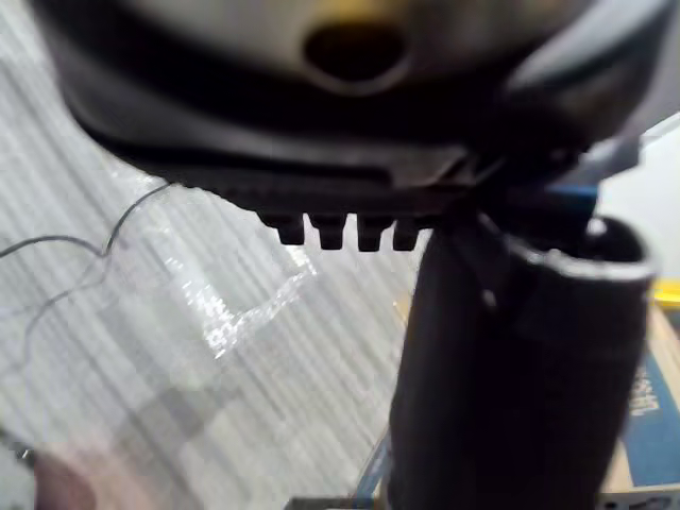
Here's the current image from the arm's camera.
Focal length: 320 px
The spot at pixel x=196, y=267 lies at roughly 30.3 in from the camera.
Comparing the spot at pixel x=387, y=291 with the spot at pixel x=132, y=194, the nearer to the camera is the spot at pixel x=132, y=194.
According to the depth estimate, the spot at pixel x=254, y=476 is 27.4 in from the camera.
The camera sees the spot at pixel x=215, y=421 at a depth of 26.9 in.
